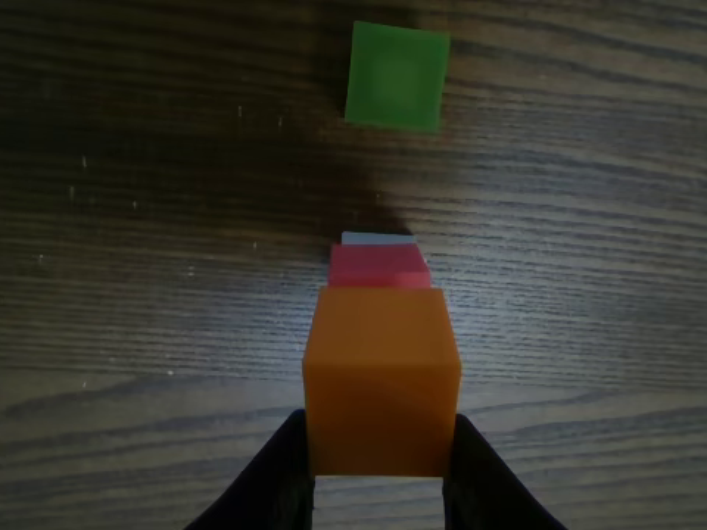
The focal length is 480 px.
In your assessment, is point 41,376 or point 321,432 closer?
point 321,432

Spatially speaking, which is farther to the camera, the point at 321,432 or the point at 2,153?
the point at 2,153

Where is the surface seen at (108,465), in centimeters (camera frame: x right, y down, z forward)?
(-10.0, 8.2, 19.8)

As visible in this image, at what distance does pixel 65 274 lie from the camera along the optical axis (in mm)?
172

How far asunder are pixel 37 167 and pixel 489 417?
0.190m

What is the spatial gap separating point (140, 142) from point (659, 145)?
17.7cm

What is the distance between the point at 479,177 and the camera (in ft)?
0.539

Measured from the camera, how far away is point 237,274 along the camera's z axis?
0.173 m

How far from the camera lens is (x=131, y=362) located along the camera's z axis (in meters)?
0.183

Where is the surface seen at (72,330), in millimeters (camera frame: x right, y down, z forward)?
(-103, 24, 178)

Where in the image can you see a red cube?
[382,265]

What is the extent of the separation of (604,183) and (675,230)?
3.5 centimetres

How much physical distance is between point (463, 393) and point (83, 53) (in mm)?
178

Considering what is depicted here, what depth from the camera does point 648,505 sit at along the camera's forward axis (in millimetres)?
212

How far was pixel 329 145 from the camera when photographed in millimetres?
160

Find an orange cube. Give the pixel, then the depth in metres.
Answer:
(382, 374), 0.080 metres

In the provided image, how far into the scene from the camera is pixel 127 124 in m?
0.157

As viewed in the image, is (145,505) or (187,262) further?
(145,505)

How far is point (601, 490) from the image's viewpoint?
0.208 metres

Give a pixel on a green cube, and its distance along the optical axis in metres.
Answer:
(395, 74), 0.128 metres
